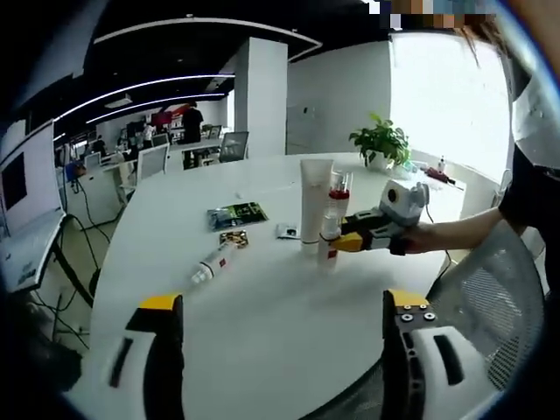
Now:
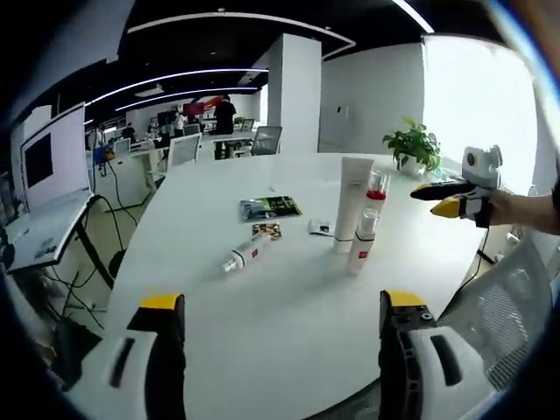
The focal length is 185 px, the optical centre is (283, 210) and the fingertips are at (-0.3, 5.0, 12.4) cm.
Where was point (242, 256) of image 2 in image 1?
[210, 267]
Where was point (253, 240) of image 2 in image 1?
[220, 249]
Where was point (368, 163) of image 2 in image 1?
[328, 163]
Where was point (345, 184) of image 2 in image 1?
[305, 186]
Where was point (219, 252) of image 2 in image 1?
[188, 264]
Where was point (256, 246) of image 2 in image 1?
[223, 255]
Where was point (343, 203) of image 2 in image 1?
[305, 206]
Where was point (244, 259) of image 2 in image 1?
[212, 269]
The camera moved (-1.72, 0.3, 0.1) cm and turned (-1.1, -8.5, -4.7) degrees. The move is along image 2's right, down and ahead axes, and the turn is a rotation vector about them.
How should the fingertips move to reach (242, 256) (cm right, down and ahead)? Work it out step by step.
Match in image 1: (210, 267)
Lens distortion: small
Corrected for the turn = (210, 267) rotated by (1.1, 8.5, 4.7) degrees = (236, 256)
Disparity in x = 236 − 242 = -6 px, too small to triangulate
Depth ≈ 30.4 cm
Right of the camera ≈ -7.0 cm
Down from the camera ≈ 7.9 cm
From the fingertips = (right, down, depth) − fingertips = (-7.0, 7.9, 30.4) − (-0.3, 5.0, 12.4) = (-6.7, 2.9, 18.0) cm
Between the fingers? no
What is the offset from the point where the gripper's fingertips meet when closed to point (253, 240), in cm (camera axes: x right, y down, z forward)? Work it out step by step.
Match in image 1: (220, 249)
Lens distortion: small
Corrected for the turn = (220, 249) rotated by (1.1, 8.5, 4.7) degrees = (247, 240)
Disparity in x = 247 − 253 = -6 px, too small to triangulate
Depth ≈ 34.1 cm
Right of the camera ≈ -5.7 cm
Down from the camera ≈ 5.7 cm
From the fingertips = (right, down, depth) − fingertips = (-5.7, 5.7, 34.1) − (-0.3, 5.0, 12.4) = (-5.4, 0.7, 21.7) cm
Between the fingers? no
